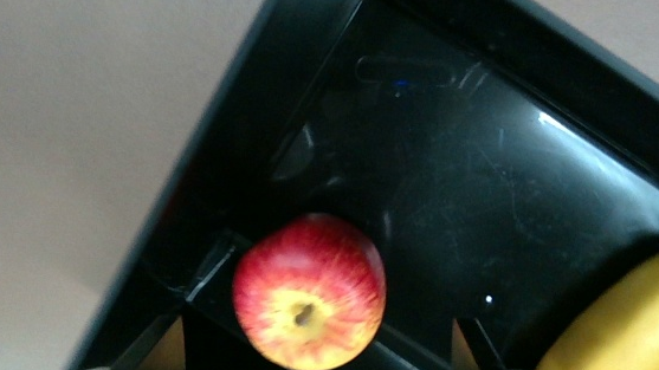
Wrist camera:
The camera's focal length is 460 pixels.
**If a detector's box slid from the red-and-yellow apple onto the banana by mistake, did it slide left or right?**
right

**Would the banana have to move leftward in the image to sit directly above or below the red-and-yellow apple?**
yes

